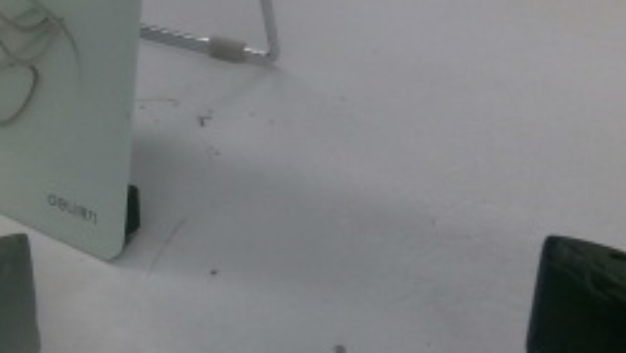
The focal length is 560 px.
Prompt: Could you estimate how far the surface at 441,298 is from the camera? Answer in a sentence.
Response: It's 16.9 centimeters away.

Prompt: From the camera's point of view, is the surface at 398,179 or the surface at 235,331 farther away? Tell me briefly.
Response: the surface at 398,179

Prompt: Need the farther of the surface at 525,128 and the surface at 614,36 from the camera. Answer in a sentence.
Response: My answer is the surface at 614,36.

